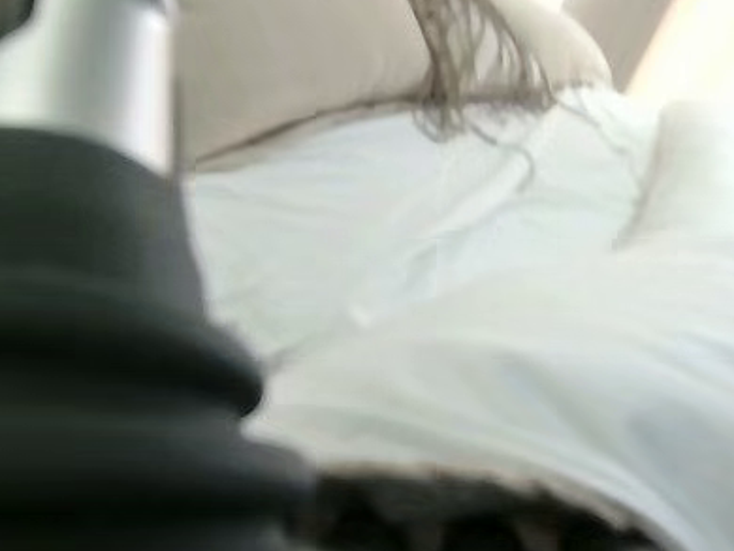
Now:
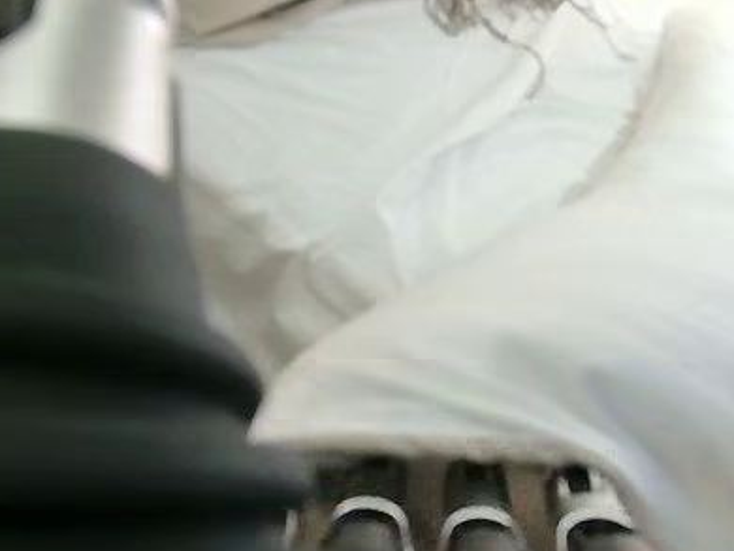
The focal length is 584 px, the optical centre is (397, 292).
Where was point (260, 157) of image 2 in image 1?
[237, 268]
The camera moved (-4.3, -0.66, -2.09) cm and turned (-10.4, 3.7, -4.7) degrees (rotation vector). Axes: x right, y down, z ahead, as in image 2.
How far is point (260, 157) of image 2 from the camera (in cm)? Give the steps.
In image 1: (237, 268)
Lens distortion: small
Corrected for the turn = (237, 268) rotated by (10.4, -3.7, 4.7) degrees = (198, 143)
Shift in x = 198 − 260 = -62 px
Pixels from centre = 198 − 397 = -199 px
Depth = (focal length × move right − pixels from centre × move ahead) / shift = (584 × (-4.3) − (-199) × (-2.09)) / (-62) = (-2511.2 − 415.91) / (-62) = -2927.11 / (-62) = 47.2 cm
